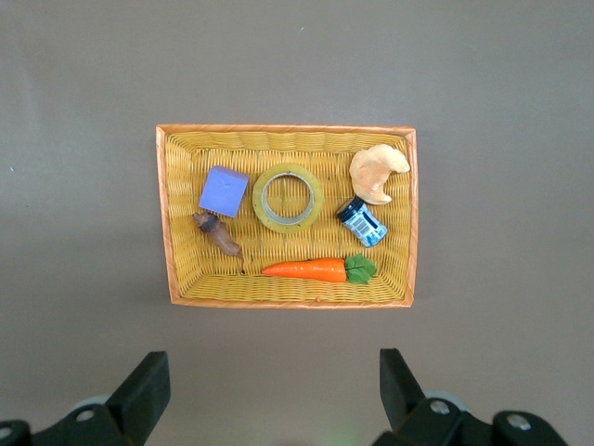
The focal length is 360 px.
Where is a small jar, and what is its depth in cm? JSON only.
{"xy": [362, 224], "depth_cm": 58.0}
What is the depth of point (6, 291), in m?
0.639
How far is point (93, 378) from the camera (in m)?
0.664
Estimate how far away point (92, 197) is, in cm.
61.7
